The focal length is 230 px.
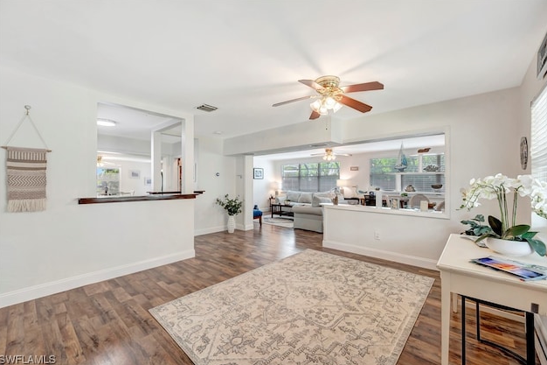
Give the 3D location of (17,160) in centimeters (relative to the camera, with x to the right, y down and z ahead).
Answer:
(-272, -23, 245)

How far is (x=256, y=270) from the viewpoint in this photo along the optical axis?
3287mm

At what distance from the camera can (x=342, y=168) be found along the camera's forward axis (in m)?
9.30

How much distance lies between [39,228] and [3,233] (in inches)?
10.3

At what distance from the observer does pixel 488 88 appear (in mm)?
2835

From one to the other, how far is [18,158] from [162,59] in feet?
6.33

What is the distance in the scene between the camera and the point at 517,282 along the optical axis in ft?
3.70

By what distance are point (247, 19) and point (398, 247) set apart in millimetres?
3683

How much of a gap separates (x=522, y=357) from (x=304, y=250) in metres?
2.90

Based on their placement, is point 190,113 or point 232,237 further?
point 232,237

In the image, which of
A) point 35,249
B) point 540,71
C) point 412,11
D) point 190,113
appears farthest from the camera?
point 190,113

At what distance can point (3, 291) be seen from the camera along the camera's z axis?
2377 millimetres

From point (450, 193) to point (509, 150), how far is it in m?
0.81

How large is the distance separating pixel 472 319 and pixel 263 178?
8.56 metres

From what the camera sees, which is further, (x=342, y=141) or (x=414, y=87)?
(x=342, y=141)

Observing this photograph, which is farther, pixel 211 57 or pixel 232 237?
pixel 232 237

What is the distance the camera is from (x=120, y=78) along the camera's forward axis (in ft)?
8.46

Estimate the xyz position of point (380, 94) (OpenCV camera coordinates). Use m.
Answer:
(1.42, -1.16, 3.03)

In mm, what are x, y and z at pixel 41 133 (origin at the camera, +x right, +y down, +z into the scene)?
(-2629, -554, 2616)

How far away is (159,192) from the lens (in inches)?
193

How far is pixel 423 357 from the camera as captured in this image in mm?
1661

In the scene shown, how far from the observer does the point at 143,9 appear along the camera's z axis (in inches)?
60.2

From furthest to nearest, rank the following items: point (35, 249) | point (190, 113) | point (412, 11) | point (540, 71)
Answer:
point (190, 113) > point (35, 249) > point (540, 71) > point (412, 11)
